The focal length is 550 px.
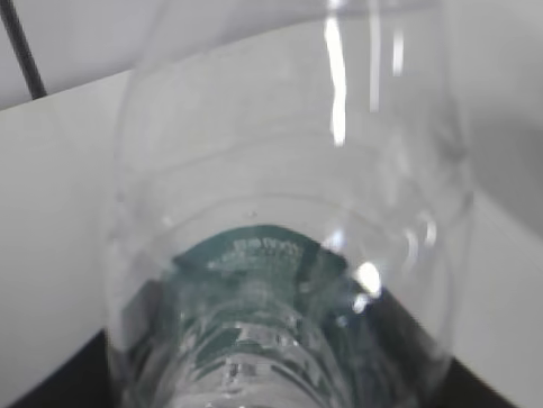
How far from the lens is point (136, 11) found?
0.34m

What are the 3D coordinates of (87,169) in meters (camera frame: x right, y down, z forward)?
(-0.104, -0.020, 0.310)

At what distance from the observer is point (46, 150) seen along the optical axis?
0.32 meters

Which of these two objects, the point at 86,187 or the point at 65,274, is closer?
the point at 65,274

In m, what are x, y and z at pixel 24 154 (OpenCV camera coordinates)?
(-0.142, -0.028, 0.315)

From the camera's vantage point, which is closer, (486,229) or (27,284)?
(27,284)

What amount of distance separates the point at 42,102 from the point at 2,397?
17.6cm

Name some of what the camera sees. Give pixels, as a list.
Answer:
- bottle [292,252]

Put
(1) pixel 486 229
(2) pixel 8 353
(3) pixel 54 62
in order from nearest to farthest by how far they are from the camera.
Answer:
(2) pixel 8 353 < (1) pixel 486 229 < (3) pixel 54 62

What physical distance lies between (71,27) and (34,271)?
146 millimetres

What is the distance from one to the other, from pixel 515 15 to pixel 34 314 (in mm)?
372

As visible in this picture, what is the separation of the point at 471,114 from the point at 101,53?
0.24m

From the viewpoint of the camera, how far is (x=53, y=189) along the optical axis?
30.2cm

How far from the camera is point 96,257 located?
0.28m

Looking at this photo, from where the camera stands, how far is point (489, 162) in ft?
1.07

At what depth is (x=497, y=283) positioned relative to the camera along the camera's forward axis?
0.28 metres

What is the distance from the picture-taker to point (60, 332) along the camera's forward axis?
0.26 metres

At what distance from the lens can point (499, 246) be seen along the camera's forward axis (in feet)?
0.97
